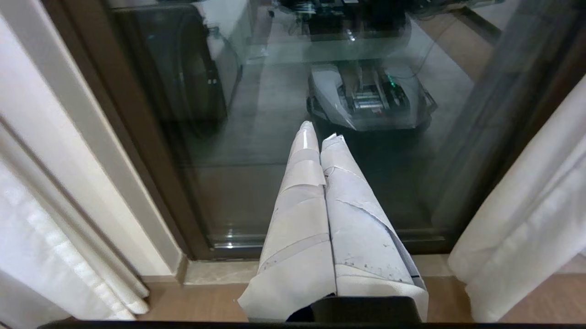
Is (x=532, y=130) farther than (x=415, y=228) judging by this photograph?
No

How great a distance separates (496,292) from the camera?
0.813m

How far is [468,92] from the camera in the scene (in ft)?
2.212

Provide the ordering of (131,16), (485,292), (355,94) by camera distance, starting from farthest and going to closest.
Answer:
(485,292)
(355,94)
(131,16)

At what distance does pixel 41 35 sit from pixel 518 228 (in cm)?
110.1

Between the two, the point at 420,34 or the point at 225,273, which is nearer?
the point at 420,34

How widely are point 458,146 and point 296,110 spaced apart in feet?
1.452

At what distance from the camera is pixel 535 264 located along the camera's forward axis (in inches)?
27.66

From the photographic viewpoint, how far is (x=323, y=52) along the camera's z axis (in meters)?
0.617

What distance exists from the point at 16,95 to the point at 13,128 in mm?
88

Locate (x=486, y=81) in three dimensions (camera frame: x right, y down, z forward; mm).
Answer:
(429, -195, 656)

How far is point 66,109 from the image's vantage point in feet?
1.856

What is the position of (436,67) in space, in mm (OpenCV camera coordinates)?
(308, -218, 638)

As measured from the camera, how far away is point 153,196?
855mm

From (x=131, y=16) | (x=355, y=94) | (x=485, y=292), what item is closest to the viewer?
(x=131, y=16)

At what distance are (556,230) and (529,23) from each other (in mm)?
447

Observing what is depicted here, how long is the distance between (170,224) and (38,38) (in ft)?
1.954

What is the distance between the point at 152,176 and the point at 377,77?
2.066 feet

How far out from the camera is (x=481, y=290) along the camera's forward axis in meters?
0.873

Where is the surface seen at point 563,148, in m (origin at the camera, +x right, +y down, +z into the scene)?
(0.570, -0.042, 0.624)

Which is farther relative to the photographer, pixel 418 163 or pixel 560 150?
pixel 418 163

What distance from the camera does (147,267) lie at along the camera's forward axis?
955 mm

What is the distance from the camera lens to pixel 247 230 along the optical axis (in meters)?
1.028
